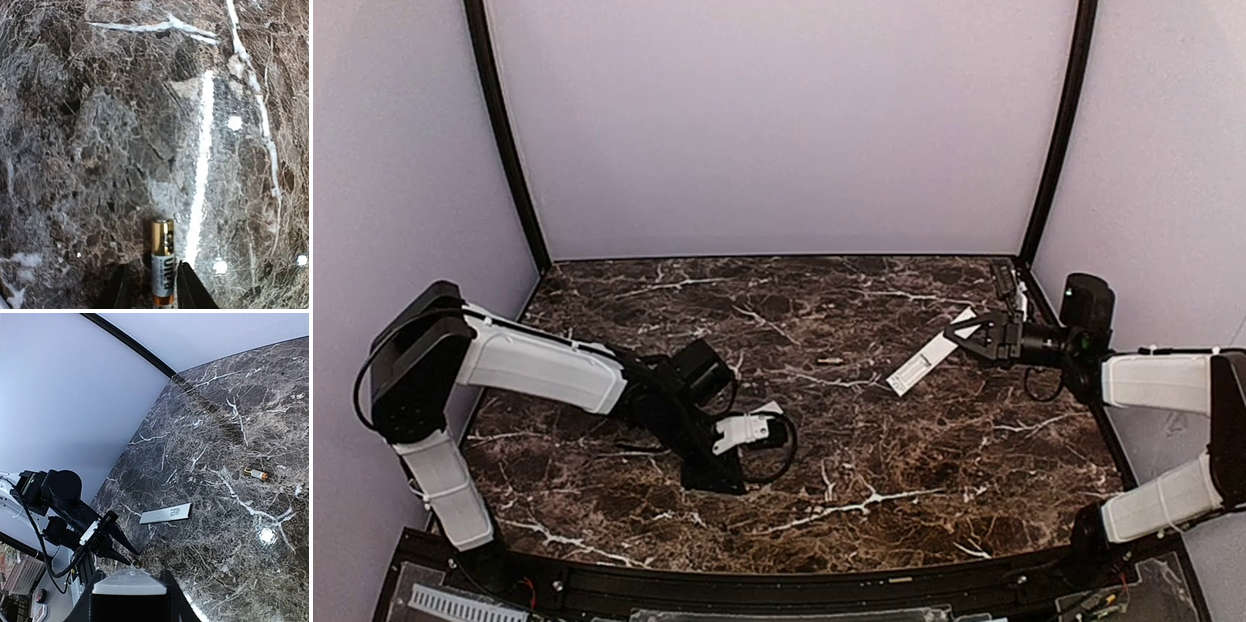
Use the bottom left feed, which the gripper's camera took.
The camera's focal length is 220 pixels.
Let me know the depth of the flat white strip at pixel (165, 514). 42.5 centimeters.
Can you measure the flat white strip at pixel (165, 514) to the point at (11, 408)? 71.9 centimeters.
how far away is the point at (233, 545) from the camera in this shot 27.3 centimeters.
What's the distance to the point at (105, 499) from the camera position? 75.6 centimeters.
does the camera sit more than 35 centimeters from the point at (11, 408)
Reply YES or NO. YES.
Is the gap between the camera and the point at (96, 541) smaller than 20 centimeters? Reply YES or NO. NO.
